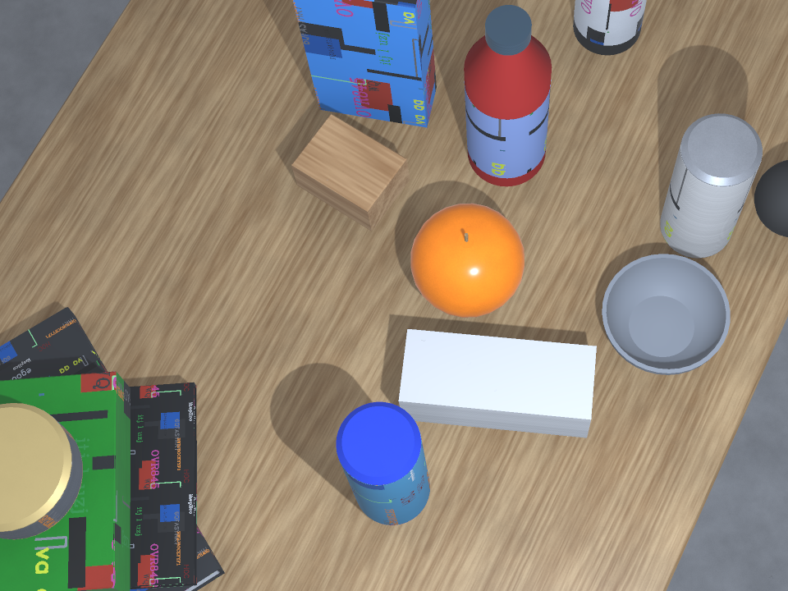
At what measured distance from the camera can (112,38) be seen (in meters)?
1.145

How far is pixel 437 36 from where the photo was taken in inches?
44.32

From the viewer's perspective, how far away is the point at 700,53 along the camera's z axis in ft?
3.624

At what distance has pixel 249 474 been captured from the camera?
101.2 cm

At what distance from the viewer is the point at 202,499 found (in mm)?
1008

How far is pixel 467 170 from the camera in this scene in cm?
108.3

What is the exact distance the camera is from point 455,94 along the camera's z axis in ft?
3.631

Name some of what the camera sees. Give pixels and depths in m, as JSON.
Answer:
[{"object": "block", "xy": [351, 171], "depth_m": 1.047}]

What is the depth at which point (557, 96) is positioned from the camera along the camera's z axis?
3.609 feet

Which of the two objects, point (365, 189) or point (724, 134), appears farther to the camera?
point (365, 189)

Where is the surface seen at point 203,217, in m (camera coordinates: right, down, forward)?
(-0.146, -0.059, 1.084)

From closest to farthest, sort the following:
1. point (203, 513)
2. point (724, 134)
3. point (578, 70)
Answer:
1. point (724, 134)
2. point (203, 513)
3. point (578, 70)

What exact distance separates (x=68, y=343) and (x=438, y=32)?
37.7 centimetres

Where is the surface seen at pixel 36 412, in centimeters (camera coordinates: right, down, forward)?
(-23.3, 7.6, 92.5)

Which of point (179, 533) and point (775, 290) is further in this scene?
point (775, 290)

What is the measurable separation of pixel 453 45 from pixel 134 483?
16.61 inches

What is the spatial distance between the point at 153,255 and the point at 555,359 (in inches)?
12.56

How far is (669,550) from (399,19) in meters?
0.406
